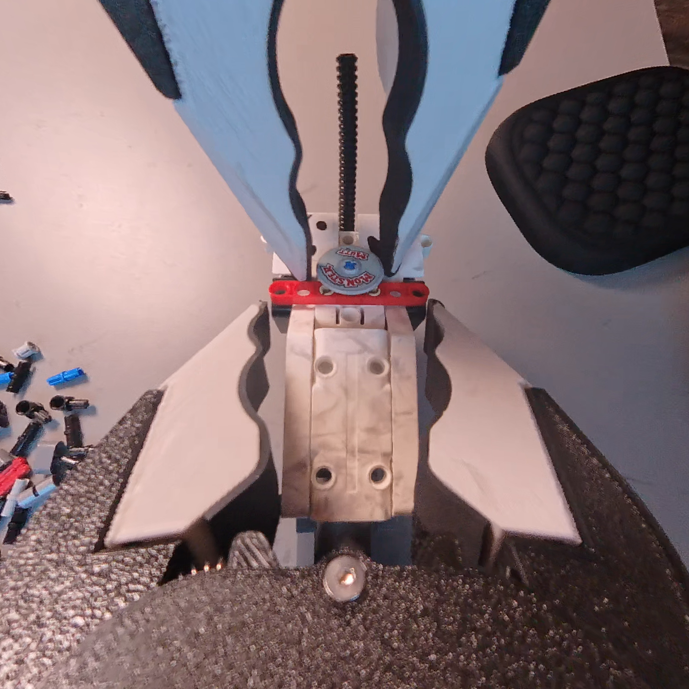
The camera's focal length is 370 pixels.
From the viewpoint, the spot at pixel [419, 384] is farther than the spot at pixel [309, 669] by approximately 15.7 cm.
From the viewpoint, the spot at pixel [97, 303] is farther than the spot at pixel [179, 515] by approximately 14.2 cm.
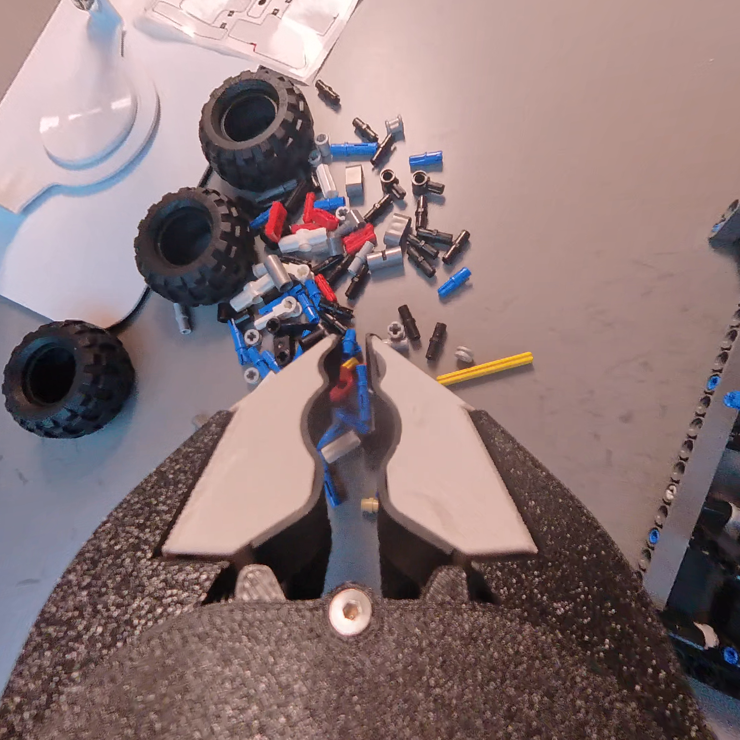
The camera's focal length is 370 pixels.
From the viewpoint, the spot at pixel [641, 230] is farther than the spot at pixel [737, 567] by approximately 5.3 cm.
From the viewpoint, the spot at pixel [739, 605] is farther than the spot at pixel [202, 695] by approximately 7.5 cm.
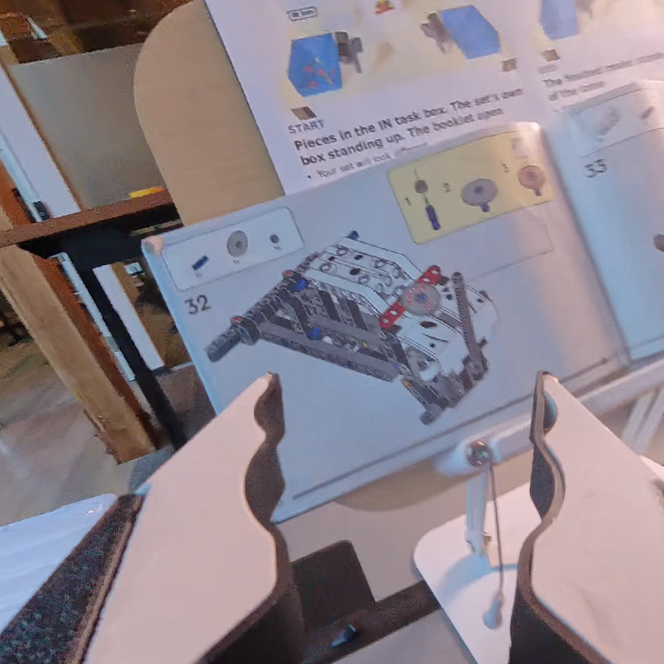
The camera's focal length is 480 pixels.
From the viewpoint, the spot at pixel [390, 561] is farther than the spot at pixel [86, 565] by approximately 29.0 cm.
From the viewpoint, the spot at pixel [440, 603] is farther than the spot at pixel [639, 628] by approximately 25.4 cm.
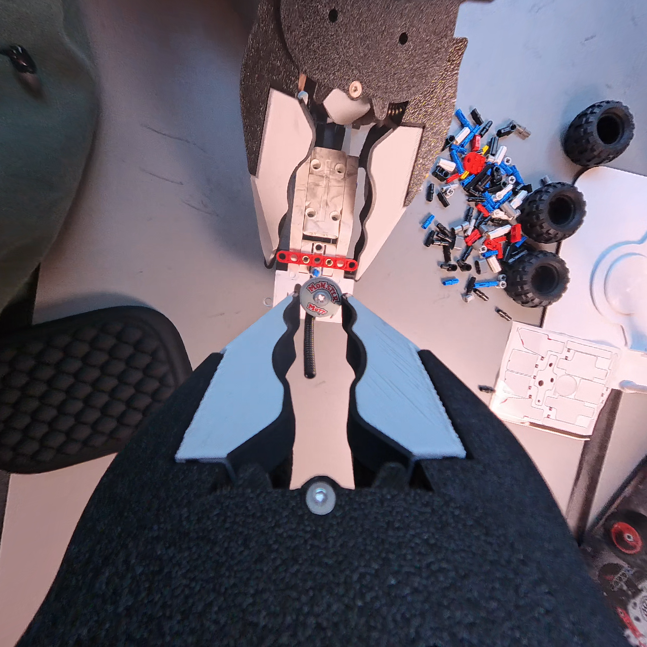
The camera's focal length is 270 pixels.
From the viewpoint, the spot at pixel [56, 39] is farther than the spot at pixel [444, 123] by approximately 5.0 cm.
